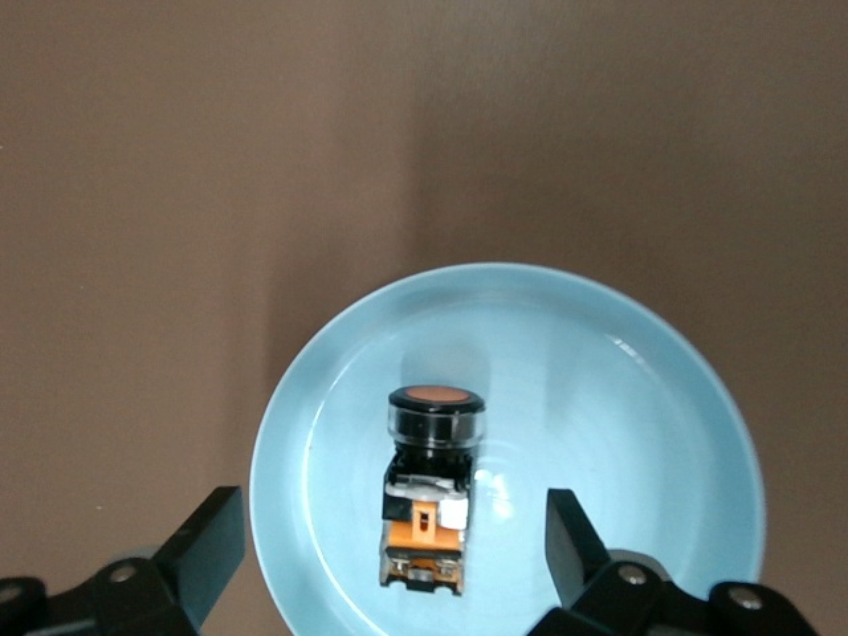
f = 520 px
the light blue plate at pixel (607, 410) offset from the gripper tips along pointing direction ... 3.0 centimetres
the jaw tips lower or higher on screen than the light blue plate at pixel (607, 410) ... Lower
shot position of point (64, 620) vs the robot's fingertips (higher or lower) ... Lower
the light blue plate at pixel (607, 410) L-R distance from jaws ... Right by 7.7 centimetres
